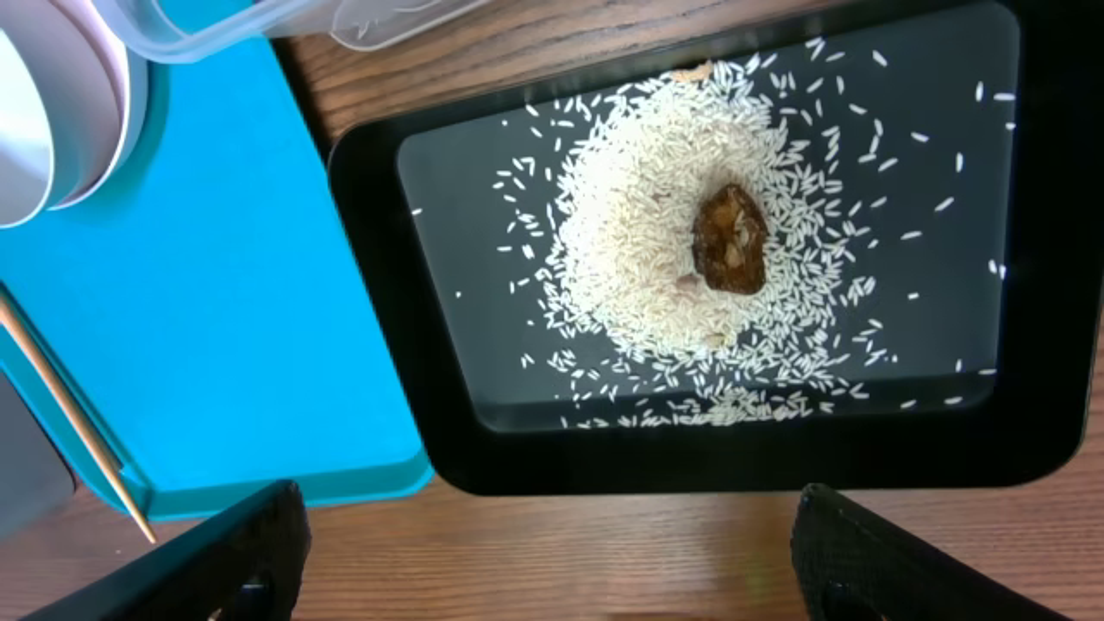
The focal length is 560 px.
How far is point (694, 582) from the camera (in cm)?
32.9
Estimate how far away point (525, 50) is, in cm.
23.3
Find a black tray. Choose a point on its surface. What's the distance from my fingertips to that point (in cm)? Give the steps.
Where the fingertips would meet: pixel (546, 514), depth ≈ 9.5 cm
Black tray: pixel (1035, 259), depth ≈ 21.0 cm
Ahead = object depth - fingertip depth = 21.0 - 9.5 = 11.5 cm
Right of the fingertips ≈ 18.5 cm
Down from the fingertips ≈ -5.3 cm
Straight-line distance = √(ahead² + right² + down²) = √(11.5² + 18.5² + (-5.3)²) = 22.4 cm
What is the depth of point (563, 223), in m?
0.256
